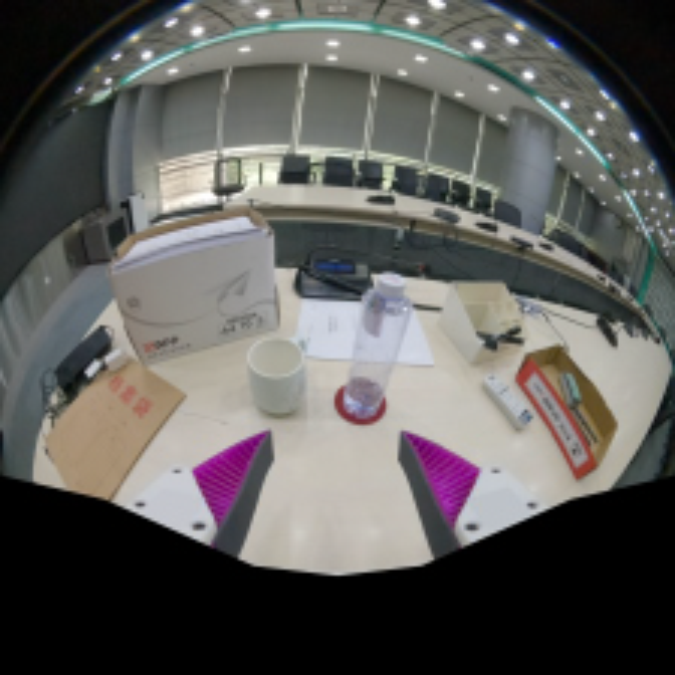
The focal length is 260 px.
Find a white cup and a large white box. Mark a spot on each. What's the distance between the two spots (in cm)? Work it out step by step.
White cup: pixel (275, 363), depth ≈ 42.0 cm
Large white box: pixel (185, 287), depth ≈ 39.4 cm
Gap across the image ≈ 20.6 cm
Depth gap = 42.0 − 39.4 = 2.6 cm
Straight-line distance = √(gap across the image² + depth gap²) = √(20.6² + 2.6²) = 20.8 cm
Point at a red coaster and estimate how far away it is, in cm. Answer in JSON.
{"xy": [375, 417], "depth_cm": 42.4}
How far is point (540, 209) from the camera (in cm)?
305.6
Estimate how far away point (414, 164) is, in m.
4.39
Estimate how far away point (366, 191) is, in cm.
223.5
